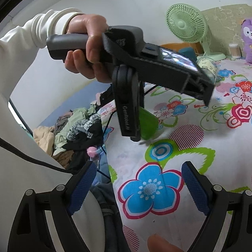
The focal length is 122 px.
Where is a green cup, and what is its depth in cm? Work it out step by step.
Position in the image: (148, 123)
Endpoints: (148, 111), (148, 140)
Apparent span = 140 − 111 = 29 px
Physical span ≈ 5.2 cm
Depth = focal length × physical span ÷ apparent span = 122 × 5.2 ÷ 29 = 21.9 cm
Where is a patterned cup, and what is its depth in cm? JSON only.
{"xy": [208, 66], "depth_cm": 24.2}
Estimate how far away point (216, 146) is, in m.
0.148
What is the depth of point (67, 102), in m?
1.305
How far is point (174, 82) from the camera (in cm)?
11.0
